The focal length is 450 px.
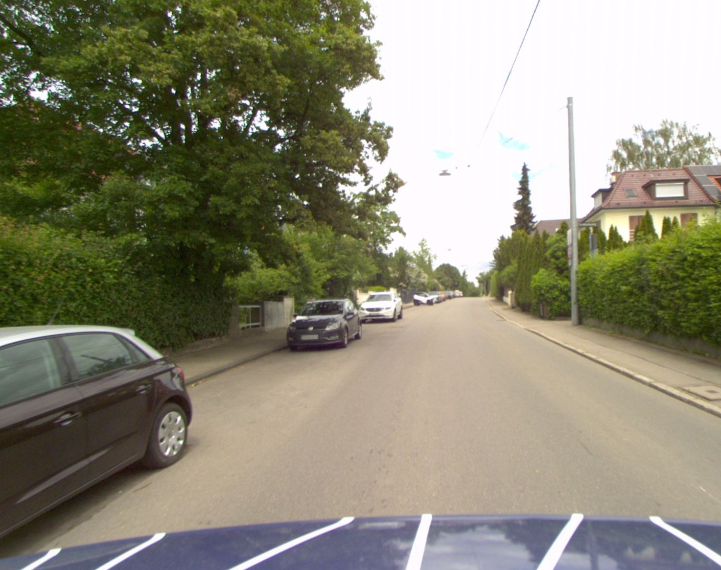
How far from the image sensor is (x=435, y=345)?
1339 cm

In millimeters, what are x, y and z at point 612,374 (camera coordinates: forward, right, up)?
(7985, 4956, -1748)

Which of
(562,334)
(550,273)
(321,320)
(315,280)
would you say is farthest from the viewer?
(315,280)

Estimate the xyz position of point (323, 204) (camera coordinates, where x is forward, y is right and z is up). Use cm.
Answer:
(1285, -88, 224)

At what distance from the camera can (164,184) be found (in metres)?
10.0

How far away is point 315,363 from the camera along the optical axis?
36.9 feet

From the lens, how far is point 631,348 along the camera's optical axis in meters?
10.6

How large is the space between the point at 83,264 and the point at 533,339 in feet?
41.2

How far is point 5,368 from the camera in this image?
337 centimetres

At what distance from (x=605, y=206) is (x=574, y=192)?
18.8 metres

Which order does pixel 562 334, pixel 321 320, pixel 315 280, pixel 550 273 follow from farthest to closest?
pixel 315 280, pixel 550 273, pixel 562 334, pixel 321 320

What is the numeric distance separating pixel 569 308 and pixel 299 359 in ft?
47.0

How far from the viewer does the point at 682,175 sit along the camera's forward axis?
110 ft

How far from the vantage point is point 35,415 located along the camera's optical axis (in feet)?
11.4

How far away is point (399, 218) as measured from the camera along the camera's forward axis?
46.6 metres

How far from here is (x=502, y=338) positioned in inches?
597

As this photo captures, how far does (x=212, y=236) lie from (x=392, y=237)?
36.8 metres

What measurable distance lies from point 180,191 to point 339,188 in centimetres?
659

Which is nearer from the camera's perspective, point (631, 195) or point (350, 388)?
point (350, 388)

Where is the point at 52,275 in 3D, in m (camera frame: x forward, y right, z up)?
(8.12, -4.86, 0.15)

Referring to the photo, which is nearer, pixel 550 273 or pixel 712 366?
pixel 712 366

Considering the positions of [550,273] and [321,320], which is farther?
[550,273]

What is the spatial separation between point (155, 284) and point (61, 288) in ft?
6.88
